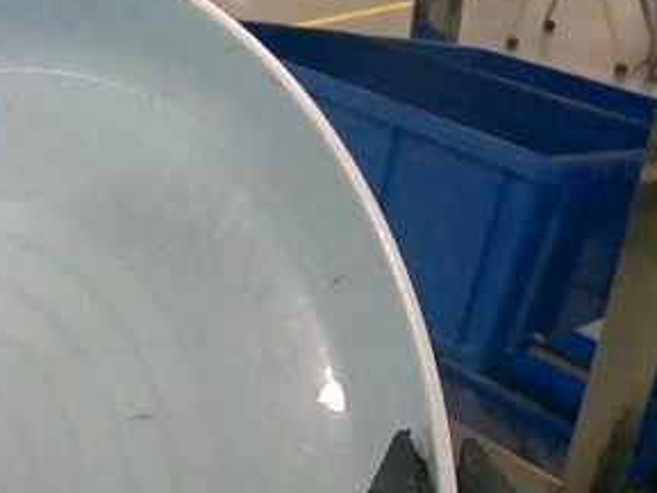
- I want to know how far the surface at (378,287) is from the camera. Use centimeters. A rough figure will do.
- 10 cm
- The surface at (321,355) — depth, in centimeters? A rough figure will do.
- 11 cm
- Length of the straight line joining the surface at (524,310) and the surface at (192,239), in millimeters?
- 593 mm
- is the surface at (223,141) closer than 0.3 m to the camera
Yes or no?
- Yes
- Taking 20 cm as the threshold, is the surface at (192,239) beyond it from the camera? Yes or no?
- No
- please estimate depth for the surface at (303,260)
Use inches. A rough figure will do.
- 4 in
